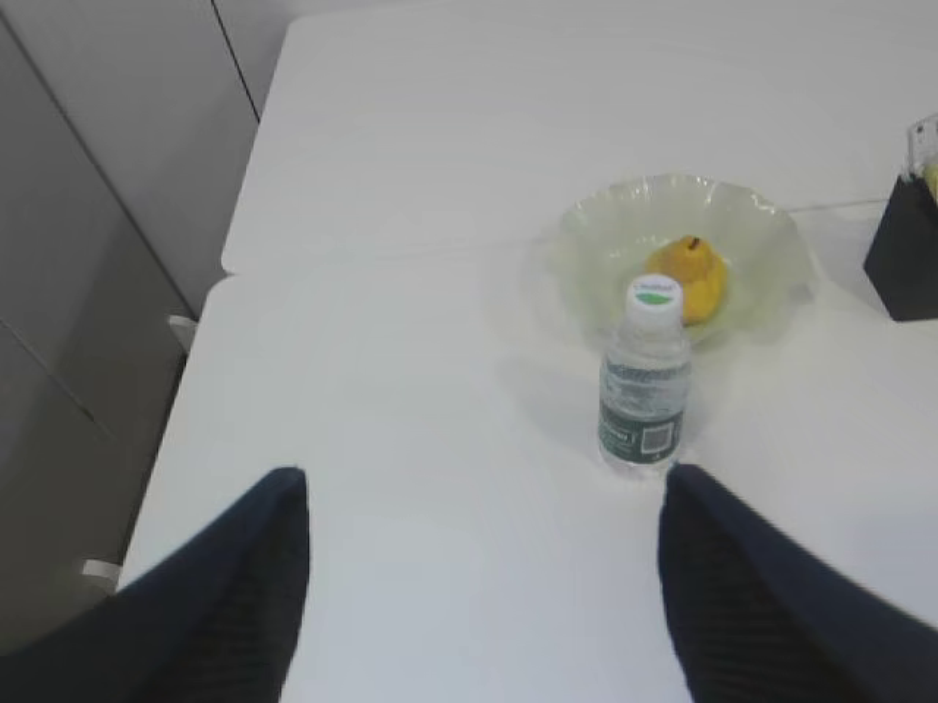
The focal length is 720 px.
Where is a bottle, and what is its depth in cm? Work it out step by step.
Position in the image: (647, 362)
Edge pixels: (601, 374), (689, 377)
Size in the image = √((689 - 601)² + (377 - 374)²) = 88 px
Actual size ≈ 5.5 cm
Depth = focal length · actual size / size in the image = 720 · 5.5 / 88 = 45.0 cm
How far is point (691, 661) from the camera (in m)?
0.106
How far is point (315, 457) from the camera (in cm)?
58.7
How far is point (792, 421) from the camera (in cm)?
55.6
